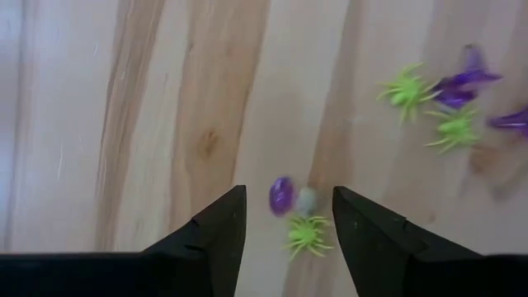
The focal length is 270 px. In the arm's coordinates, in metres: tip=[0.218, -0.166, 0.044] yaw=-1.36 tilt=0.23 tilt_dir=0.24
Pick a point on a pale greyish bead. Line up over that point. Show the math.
Pale greyish bead: pixel (308, 200)
Going straight down, the gripper lands at: (283, 172)
Offset right in the picture ≈ 0.015 m
Offset up in the picture ≈ -0.017 m
Picture right, in the arm's axes = (cos(yaw), sin(yaw)) = (cos(-1.36), sin(-1.36)) = (0.209, -0.978)
Picture up, in the arm's axes = (-sin(yaw), cos(yaw)) = (0.978, 0.209)
Move = offset right × picture right + offset up × picture up = 0.015 × (0.209, -0.978) + (-0.017) × (0.978, 0.209) = (-0.013, -0.018) m
Goal = tip + move = (0.218, -0.166) + (-0.013, -0.018) = (0.205, -0.184) m
Length of the move = √((-0.013)² + (-0.018)²) = 0.022 m
Already lined up (within 0.02 m)? 0.022 ≥ 0.02, so no
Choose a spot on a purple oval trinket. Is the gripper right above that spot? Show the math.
Purple oval trinket: pixel (281, 195)
Going straight down, the gripper lands at: (283, 172)
Offset right in the picture ≈ -0.002 m
Offset up in the picture ≈ -0.014 m
Picture right, in the arm's axes = (cos(yaw), sin(yaw)) = (cos(-1.36), sin(-1.36)) = (0.209, -0.978)
Picture up, in the arm's axes = (-sin(yaw), cos(yaw)) = (0.978, 0.209)
Move = offset right × picture right + offset up × picture up = -0.002 × (0.209, -0.978) + (-0.014) × (0.978, 0.209) = (-0.014, -0.001) m
Goal = tip + move = (0.218, -0.166) + (-0.014, -0.001) = (0.204, -0.167) m
Length of the move = √((-0.014)² + (-0.001)²) = 0.014 m
Lined up (within 0.02 m)? 0.014 < 0.02, so yes
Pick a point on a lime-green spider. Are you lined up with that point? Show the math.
Lime-green spider: pixel (308, 234)
Going straight down, the gripper lands at: (283, 172)
Offset right in the picture ≈ 0.015 m
Offset up in the picture ≈ -0.040 m
Picture right, in the arm's axes = (cos(yaw), sin(yaw)) = (cos(-1.36), sin(-1.36)) = (0.209, -0.978)
Picture up, in the arm's axes = (-sin(yaw), cos(yaw)) = (0.978, 0.209)
Move = offset right × picture right + offset up × picture up = 0.015 × (0.209, -0.978) + (-0.040) × (0.978, 0.209) = (-0.036, -0.023) m
Goal = tip + move = (0.218, -0.166) + (-0.036, -0.023) = (0.182, -0.189) m
Length of the move = √((-0.036)² + (-0.023)²) = 0.043 m
Lined up (within 0.02 m)? 0.043 ≥ 0.02, so no
